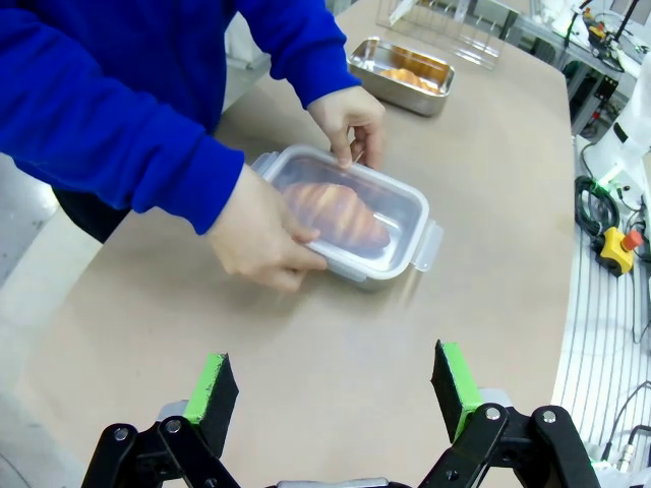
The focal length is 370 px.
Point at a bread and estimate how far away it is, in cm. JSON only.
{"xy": [403, 75], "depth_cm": 58.6}
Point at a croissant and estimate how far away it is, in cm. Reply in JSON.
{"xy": [329, 207], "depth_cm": 42.9}
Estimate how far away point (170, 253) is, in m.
0.423
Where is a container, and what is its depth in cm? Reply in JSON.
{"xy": [376, 56], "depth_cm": 63.7}
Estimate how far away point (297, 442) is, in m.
0.335
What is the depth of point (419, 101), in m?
0.564
